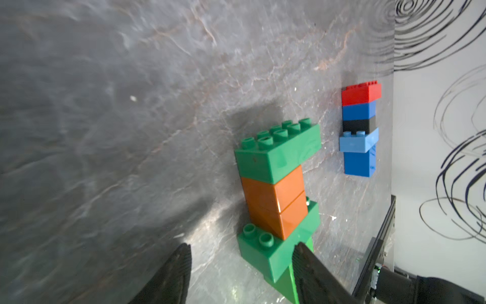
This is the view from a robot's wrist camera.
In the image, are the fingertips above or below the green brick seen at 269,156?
below

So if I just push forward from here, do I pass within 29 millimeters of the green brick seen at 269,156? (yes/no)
no

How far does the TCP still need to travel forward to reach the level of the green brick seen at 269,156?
2.5 centimeters

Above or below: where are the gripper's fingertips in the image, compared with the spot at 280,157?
below

